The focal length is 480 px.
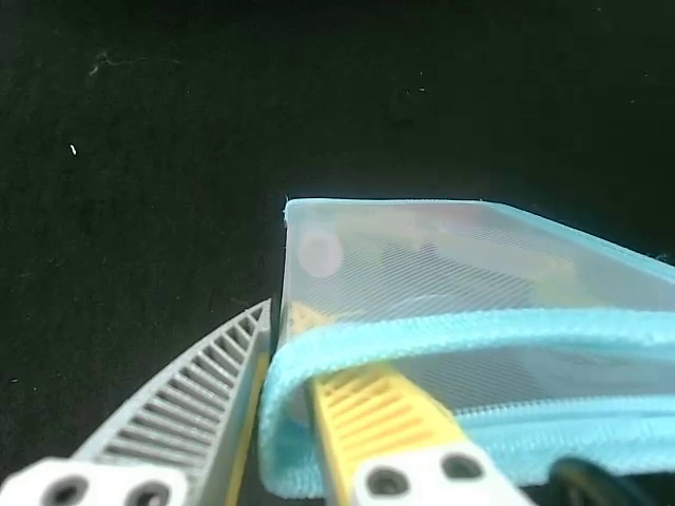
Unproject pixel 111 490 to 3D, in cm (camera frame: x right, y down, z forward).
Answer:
(-3.1, 3.5, 6.9)

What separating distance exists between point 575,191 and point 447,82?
0.106 metres

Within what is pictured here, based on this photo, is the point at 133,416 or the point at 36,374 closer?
the point at 133,416

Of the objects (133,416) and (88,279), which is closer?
(133,416)

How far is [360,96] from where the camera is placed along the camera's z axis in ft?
1.035

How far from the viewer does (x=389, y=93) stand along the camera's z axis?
315 millimetres

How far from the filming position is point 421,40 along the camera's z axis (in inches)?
12.70

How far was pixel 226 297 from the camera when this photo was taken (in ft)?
0.932

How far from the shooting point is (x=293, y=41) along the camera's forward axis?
0.325 meters

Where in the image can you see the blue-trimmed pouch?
(454, 274)

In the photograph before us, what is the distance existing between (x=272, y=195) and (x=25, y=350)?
0.169m

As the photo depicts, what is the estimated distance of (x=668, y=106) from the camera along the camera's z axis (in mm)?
316

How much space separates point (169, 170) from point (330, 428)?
251mm

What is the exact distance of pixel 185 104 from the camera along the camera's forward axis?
1.028 ft

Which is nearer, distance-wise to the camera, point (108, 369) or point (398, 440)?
point (398, 440)

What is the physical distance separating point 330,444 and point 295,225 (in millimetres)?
200

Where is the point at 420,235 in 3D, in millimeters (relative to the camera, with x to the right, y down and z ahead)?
(51, -6, 258)

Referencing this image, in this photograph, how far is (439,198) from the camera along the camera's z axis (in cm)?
29.8
